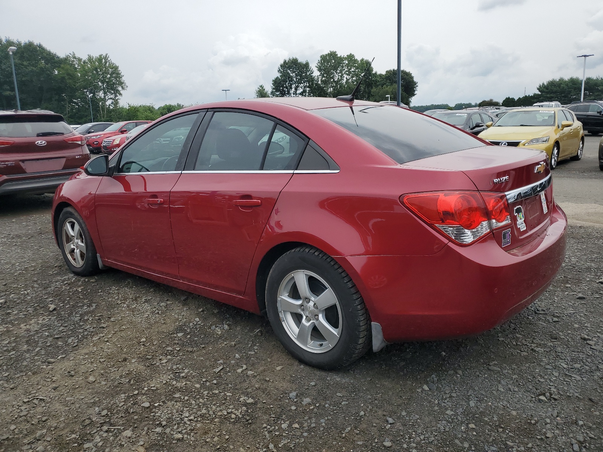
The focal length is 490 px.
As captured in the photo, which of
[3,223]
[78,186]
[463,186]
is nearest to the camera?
[463,186]

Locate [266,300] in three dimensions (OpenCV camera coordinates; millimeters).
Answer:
(-214, 451, 2979)

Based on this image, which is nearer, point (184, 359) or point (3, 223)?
point (184, 359)

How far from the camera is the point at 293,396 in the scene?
8.59 feet

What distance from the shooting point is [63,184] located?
4.77 meters

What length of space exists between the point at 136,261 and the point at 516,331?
9.40ft

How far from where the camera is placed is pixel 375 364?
9.50 feet

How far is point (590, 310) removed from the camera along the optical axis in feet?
11.5

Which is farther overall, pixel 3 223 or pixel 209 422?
pixel 3 223

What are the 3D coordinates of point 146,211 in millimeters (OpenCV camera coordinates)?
(-1153, -108, 3662)

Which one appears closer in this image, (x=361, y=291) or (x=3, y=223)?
(x=361, y=291)

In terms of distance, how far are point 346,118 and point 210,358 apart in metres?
1.71

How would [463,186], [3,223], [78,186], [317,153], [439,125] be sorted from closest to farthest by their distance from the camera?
[463,186] < [317,153] < [439,125] < [78,186] < [3,223]

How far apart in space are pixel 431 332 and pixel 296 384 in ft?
2.68

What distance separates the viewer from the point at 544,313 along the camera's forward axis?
347 cm

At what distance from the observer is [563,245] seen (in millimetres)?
2902

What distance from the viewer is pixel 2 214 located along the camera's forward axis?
27.6ft

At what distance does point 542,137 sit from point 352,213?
32.9 feet

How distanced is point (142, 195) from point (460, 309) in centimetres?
246

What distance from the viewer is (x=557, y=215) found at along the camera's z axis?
3.13 m

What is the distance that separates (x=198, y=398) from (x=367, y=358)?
3.32ft

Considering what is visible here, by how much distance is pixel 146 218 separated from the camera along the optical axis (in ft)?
12.1

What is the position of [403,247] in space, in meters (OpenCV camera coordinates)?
(0.49, 0.10, 2.35)
